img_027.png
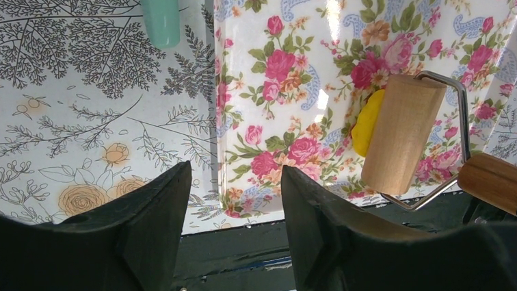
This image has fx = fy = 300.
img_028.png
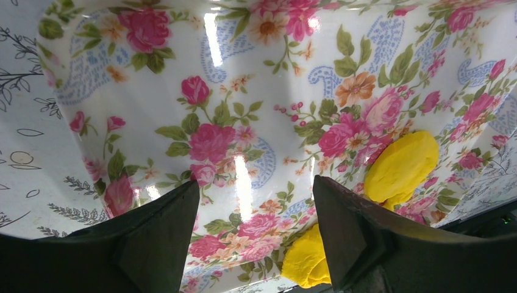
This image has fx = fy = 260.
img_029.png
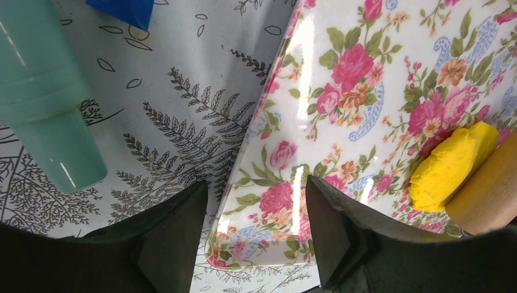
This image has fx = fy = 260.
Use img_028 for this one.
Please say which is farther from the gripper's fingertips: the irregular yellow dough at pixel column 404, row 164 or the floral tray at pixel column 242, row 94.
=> The irregular yellow dough
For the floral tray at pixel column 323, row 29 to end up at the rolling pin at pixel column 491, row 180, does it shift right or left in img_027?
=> Right
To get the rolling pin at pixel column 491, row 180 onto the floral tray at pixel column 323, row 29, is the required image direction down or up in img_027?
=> Up
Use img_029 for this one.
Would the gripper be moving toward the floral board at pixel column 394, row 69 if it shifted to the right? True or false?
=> True
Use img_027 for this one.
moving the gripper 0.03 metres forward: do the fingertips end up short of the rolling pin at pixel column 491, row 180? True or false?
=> False
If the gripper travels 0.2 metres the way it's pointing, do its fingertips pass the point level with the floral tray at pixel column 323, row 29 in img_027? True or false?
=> True
